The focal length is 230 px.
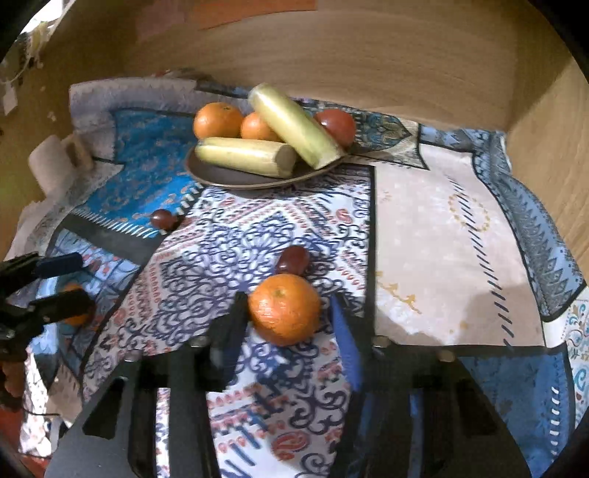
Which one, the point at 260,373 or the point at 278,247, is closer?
the point at 260,373

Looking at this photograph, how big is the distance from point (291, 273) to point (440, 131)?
0.934 ft

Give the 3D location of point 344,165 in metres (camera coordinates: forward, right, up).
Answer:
(0.230, 0.061, 0.085)

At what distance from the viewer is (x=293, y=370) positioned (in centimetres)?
10.2

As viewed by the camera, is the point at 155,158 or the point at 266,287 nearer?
the point at 266,287

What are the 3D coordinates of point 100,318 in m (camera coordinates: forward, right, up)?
(0.121, -0.142, -0.056)

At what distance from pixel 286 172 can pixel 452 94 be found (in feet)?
0.92

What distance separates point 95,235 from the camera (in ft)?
0.61

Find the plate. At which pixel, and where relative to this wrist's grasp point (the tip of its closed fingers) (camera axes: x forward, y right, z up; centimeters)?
(236, 178), offset (8.4, -5.2, 10.1)

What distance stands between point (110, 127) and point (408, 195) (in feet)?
1.48

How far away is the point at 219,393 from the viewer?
9.2cm

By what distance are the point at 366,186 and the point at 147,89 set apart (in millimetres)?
329

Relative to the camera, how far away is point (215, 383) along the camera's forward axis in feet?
0.20

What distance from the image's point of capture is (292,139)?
0.19m

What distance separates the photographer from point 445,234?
0.518 ft

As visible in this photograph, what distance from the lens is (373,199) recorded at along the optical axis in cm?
19.1

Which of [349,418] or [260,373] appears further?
[260,373]

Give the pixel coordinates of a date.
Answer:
[293,260]

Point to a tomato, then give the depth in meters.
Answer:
(336, 127), 0.201 meters

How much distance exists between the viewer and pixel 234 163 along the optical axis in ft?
0.69
